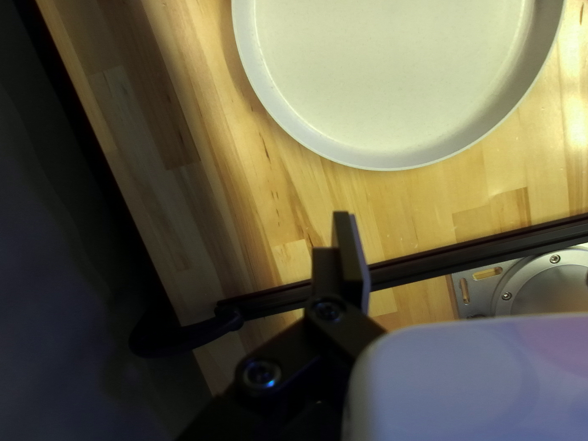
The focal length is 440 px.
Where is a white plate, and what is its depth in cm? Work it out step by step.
Location: (389, 79)
Edges: (252, 85), (531, 85)
Apparent size = 531 - 252 = 279 px
Actual size ~ 22.5 cm
Distance from the camera = focal length * actual size / apparent size = 440 * 22.5 / 279 = 35.5 cm
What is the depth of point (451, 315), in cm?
44.6
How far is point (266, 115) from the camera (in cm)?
37.9
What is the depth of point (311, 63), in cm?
35.8
